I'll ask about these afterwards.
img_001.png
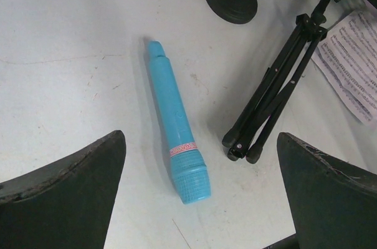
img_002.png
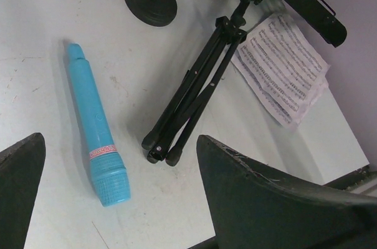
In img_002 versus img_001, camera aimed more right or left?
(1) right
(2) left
(1)
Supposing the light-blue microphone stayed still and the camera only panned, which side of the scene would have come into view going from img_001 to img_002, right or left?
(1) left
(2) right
(2)
